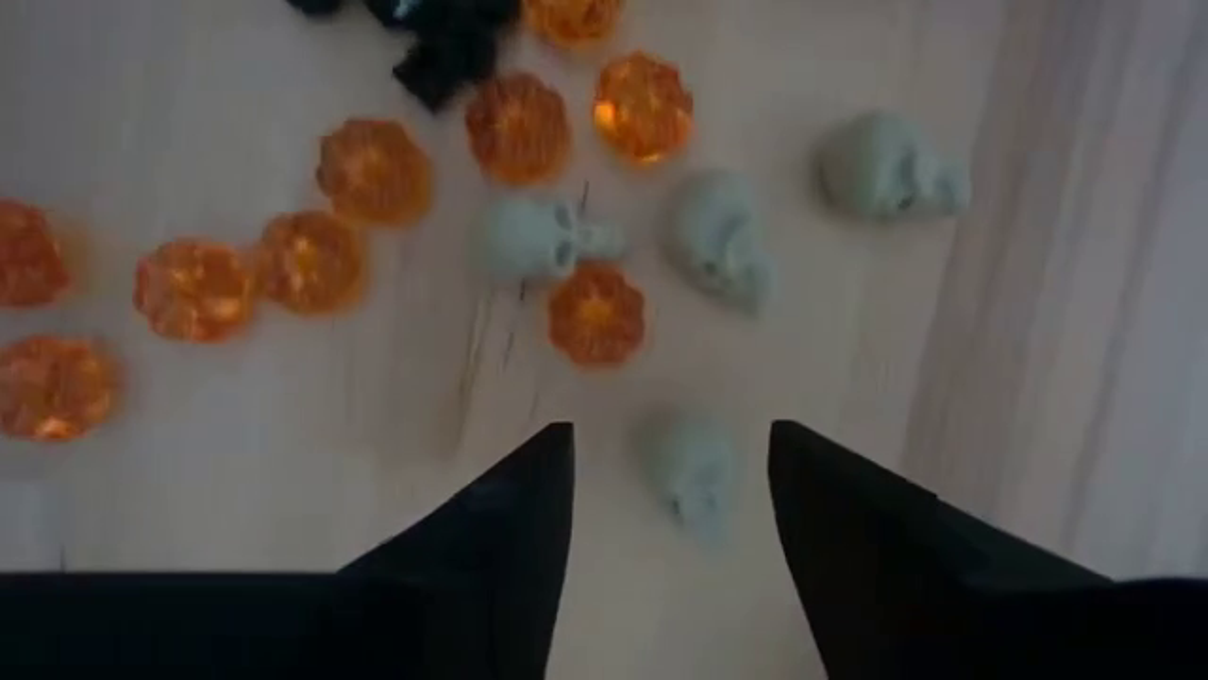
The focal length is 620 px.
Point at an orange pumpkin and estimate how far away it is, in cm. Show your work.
Pixel: (57, 371)
Opposite edges: (58, 339), (58, 441)
Span in pixels = 441 − 339 = 102 px
Real span ≈ 2.3 cm
Depth = focal length × real span ÷ span in pixels = 620 × 2.3 ÷ 102 = 14.0 cm
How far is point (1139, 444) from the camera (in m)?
0.161
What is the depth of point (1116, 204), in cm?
15.5
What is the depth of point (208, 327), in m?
0.137
